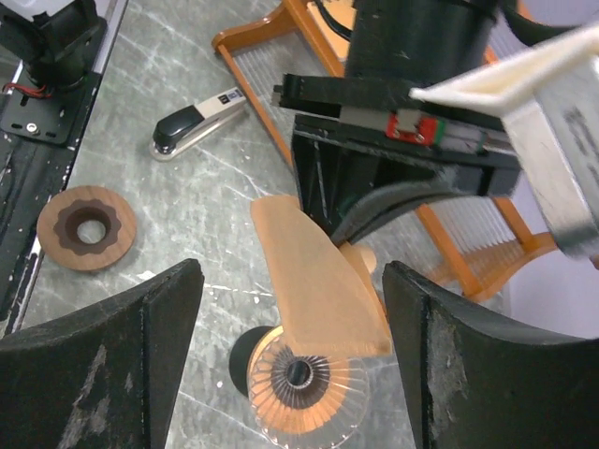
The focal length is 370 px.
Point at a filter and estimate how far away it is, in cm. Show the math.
Position in the image: (309, 401)
Opposite edges: (247, 373), (362, 420)
Size in the image = sqrt((362 - 247)^2 + (420 - 373)^2) = 124 px
Actual size ≈ 10.7 cm
Distance from the camera = focal length * actual size / size in the image = 370 * 10.7 / 124 = 31.9 cm
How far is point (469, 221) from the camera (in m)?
0.555
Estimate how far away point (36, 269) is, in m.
0.413
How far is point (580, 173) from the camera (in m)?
0.086
